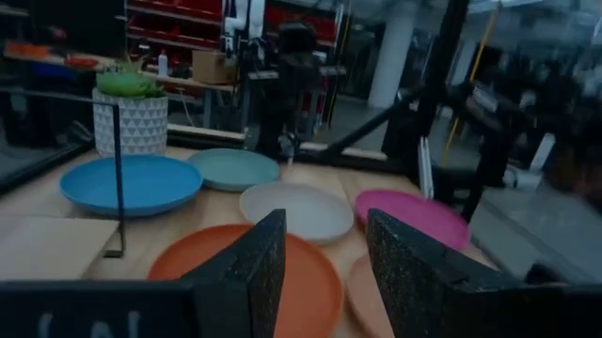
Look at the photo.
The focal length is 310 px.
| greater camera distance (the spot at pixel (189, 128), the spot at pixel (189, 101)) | spot at pixel (189, 101) |
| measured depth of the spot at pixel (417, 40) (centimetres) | 428.5 |
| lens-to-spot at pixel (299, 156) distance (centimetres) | 74.8 |
